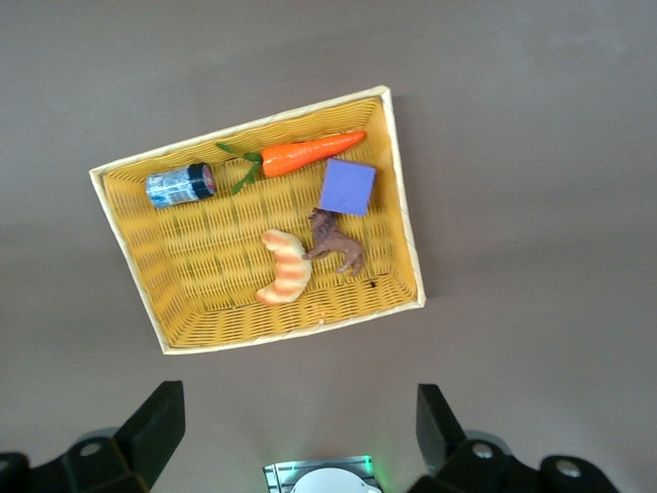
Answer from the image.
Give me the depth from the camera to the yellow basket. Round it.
60 cm

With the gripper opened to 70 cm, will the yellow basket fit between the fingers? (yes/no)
yes

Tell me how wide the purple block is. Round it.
6 cm

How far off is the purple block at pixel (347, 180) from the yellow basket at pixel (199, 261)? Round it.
26 cm

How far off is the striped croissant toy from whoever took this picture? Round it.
56 cm

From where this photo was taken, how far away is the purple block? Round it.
50 cm

